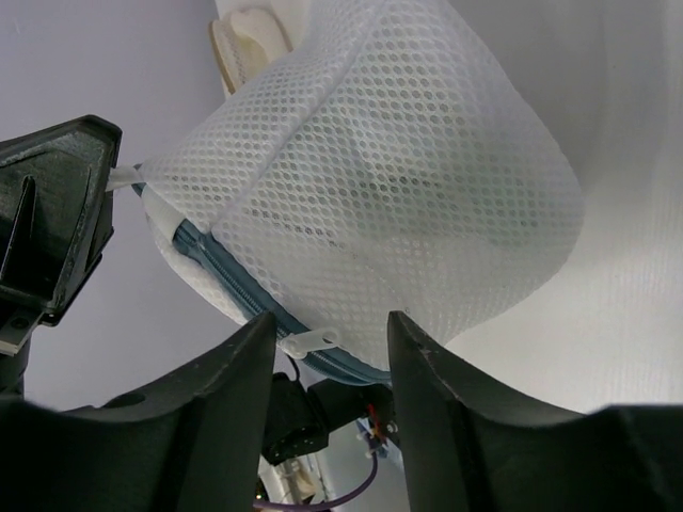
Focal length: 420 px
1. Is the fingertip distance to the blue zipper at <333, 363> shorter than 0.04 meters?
Yes.
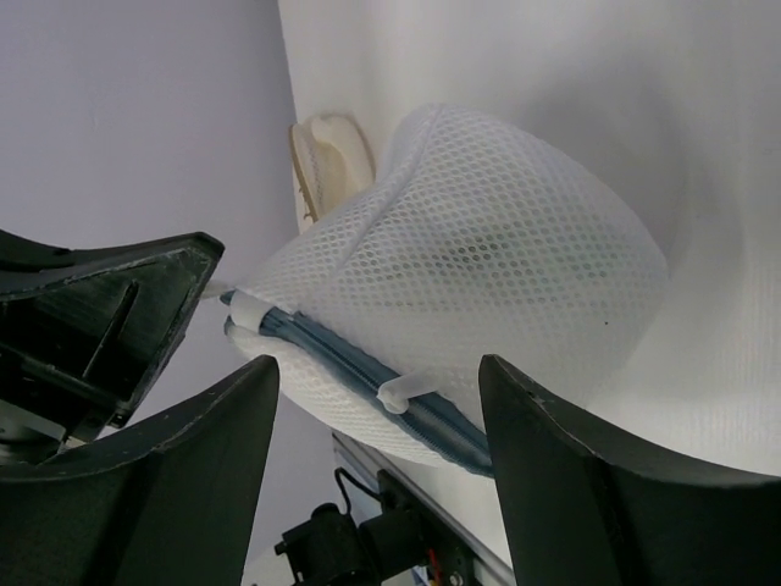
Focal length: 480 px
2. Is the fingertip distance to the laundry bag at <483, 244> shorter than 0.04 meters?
No.
